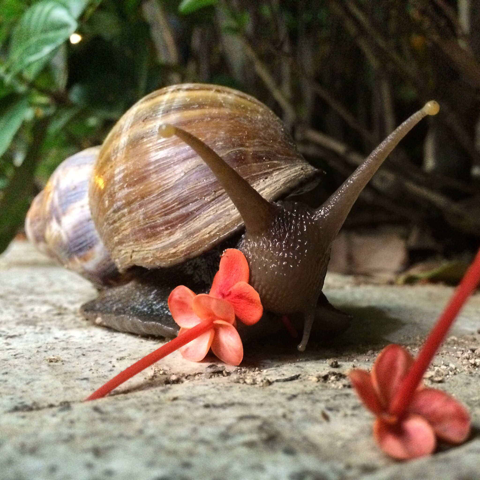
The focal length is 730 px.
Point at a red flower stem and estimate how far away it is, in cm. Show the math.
Pixel: (152, 359)
Edges: (85, 400), (212, 320)
Span in the image = sqrt((212 - 85)^2 + (400 - 320)^2) = 150 px
Physical span ≈ 2.7 cm
Depth = focal length * physical span / span in the image = 730 * 2.7 / 150 = 13.1 cm
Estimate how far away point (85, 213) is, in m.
0.190
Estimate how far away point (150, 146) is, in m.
0.164
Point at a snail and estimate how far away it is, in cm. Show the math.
Pixel: (201, 208)
Edges: (25, 222), (437, 110)
Span in the image = sqrt((437 - 25)^2 + (222 - 110)^2) = 427 px
Physical span ≈ 9.5 cm
Depth = focal length * physical span / span in the image = 730 * 9.5 / 427 = 16.2 cm
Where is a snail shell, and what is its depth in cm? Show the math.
Pixel: (177, 181)
Edges: (97, 227), (275, 116)
Span in the image = sqrt((275 - 97)^2 + (227 - 116)^2) = 210 px
Physical span ≈ 4.7 cm
Depth = focal length * physical span / span in the image = 730 * 4.7 / 210 = 16.3 cm
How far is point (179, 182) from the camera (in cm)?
16.0
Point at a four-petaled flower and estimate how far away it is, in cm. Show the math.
Pixel: (205, 320)
Edges: (87, 400), (248, 276)
Span in the image = sqrt((248 - 87)^2 + (400 - 276)^2) = 203 px
Physical span ≈ 4.0 cm
Depth = focal length * physical span / span in the image = 730 * 4.0 / 203 = 14.4 cm
